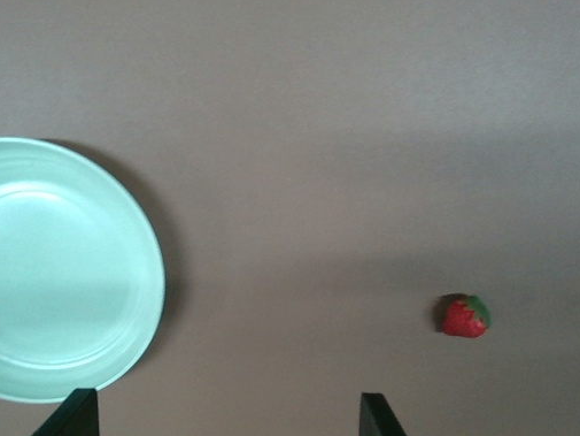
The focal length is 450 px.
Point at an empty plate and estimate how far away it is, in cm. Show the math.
Location: (24, 266)
Edge pixels: (25, 138), (25, 402)
Size in pixels = 402 - 138 = 264 px
True size ≈ 19.8 cm
Depth = focal length * true size / size in pixels = 450 * 19.8 / 264 = 33.8 cm
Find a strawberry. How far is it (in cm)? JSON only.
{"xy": [464, 314], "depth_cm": 33.3}
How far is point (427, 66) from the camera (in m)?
0.31
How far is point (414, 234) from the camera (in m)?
0.34
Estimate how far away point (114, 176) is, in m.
0.33
